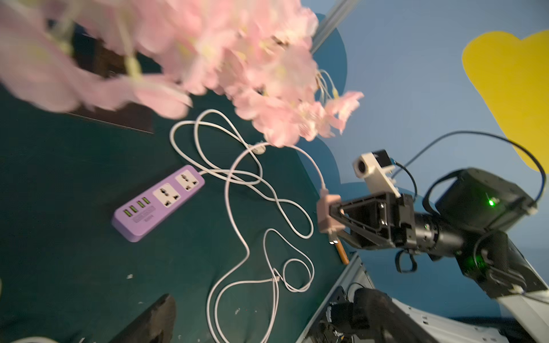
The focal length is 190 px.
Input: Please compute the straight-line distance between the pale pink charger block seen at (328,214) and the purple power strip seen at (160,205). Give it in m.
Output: 0.264 m
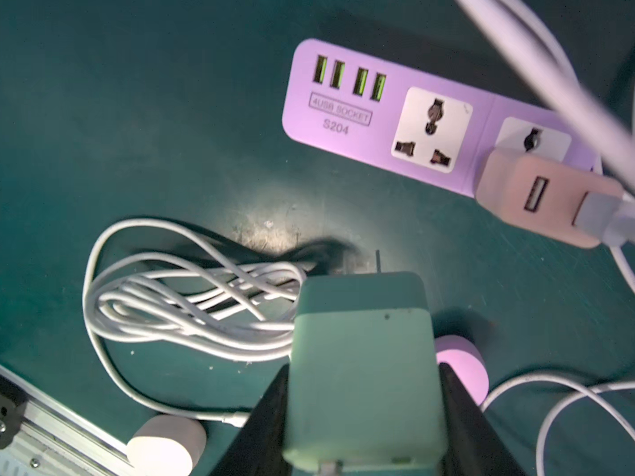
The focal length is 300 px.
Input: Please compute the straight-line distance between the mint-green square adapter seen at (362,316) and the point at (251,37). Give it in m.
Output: 0.179 m
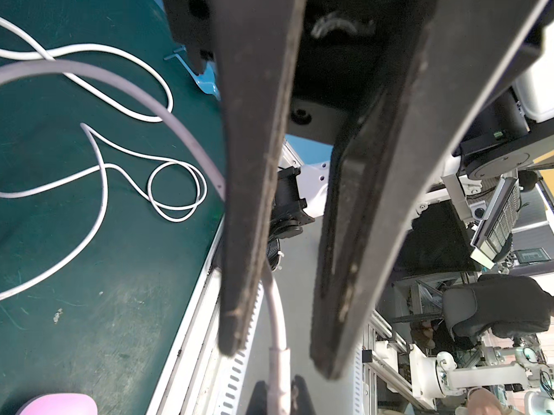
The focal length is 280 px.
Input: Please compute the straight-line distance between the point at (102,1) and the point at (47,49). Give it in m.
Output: 0.139 m
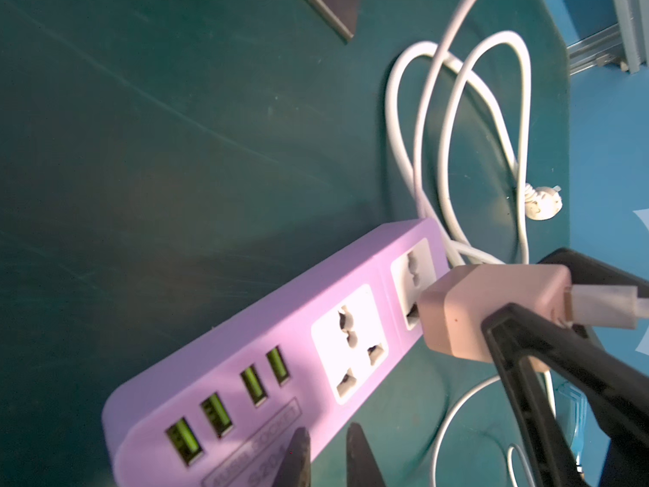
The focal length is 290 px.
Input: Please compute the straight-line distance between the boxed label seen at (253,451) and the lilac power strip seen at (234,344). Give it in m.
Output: 0.030 m
